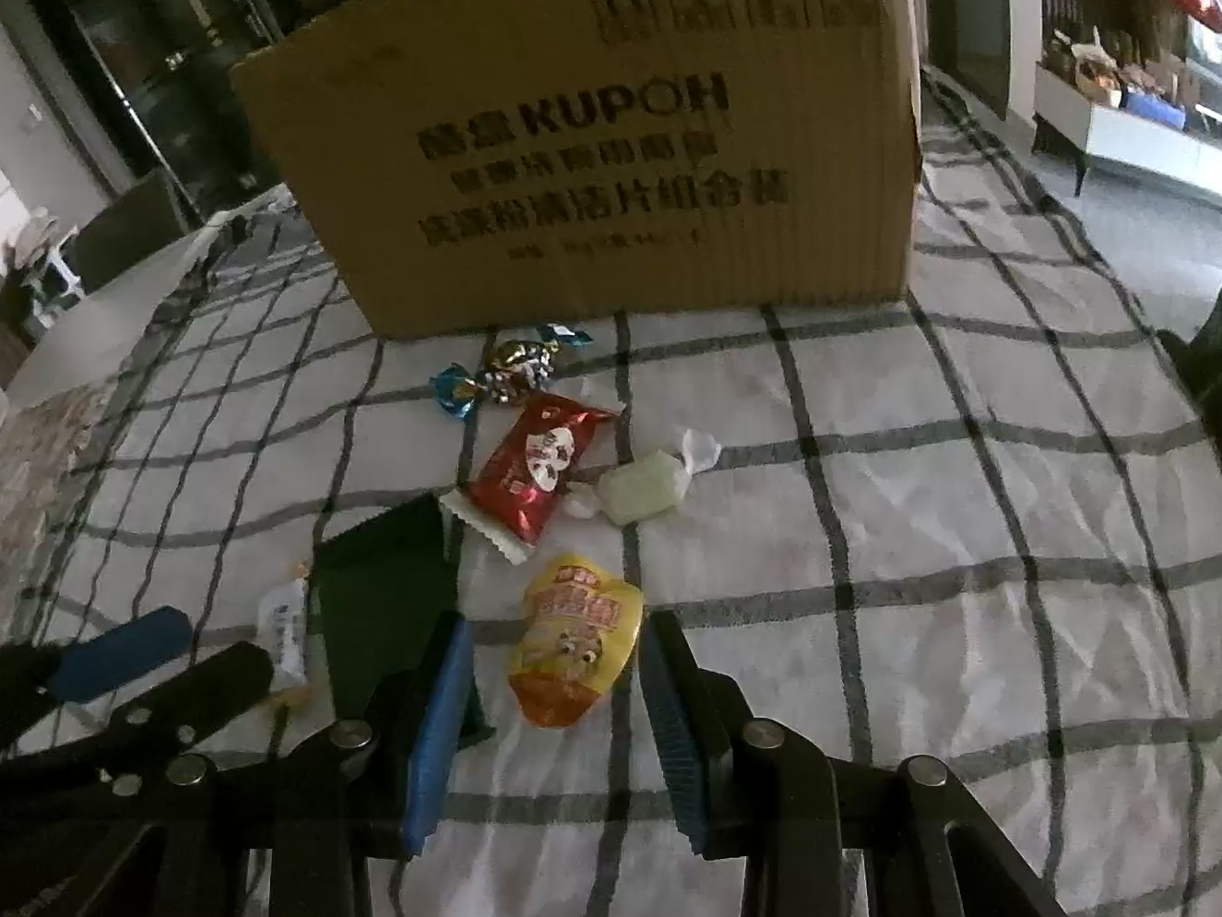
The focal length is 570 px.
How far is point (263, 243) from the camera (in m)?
0.431
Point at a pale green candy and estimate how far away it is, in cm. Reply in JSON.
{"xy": [645, 489], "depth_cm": 16.6}
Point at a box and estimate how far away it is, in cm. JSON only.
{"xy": [594, 152], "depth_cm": 16.0}
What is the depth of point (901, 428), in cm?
15.8
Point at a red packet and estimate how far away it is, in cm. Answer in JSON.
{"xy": [539, 466], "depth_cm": 17.2}
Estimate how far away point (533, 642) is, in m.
0.140
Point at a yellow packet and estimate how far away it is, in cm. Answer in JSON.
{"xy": [573, 638], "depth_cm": 13.6}
